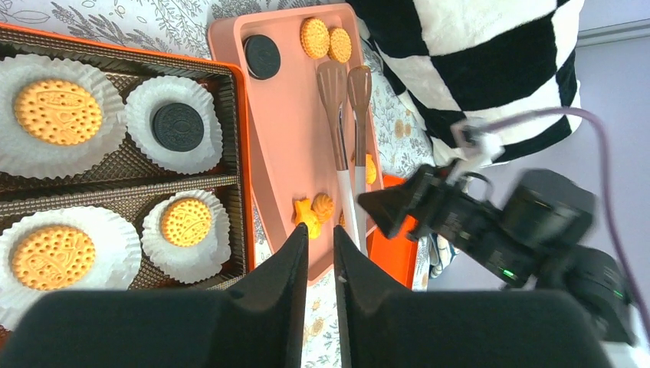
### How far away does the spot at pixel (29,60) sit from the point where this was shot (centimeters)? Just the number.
21.7

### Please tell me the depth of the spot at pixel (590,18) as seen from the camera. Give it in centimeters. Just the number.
71.4

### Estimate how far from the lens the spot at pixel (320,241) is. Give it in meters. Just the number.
0.479

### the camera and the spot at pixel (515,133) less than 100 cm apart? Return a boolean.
true

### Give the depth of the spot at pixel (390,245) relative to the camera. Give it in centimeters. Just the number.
68.4

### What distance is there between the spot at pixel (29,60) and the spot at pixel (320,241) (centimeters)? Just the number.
36.1

